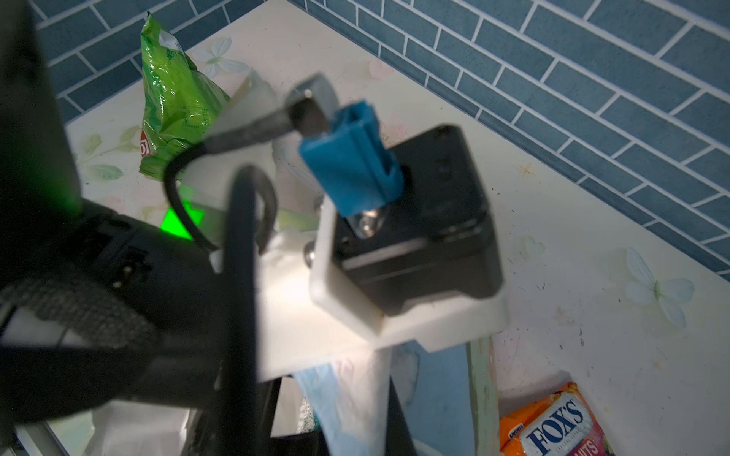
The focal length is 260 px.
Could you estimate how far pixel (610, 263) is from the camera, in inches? Close to 15.9in.
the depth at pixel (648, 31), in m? Estimated at 0.297m.
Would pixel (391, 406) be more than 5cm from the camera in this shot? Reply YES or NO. YES
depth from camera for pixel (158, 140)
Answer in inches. The camera is 12.9in from pixel (158, 140).
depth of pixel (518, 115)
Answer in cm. Pixel (518, 115) sits about 45.9cm away.
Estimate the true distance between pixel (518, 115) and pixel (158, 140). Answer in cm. Roughly 55.9cm.
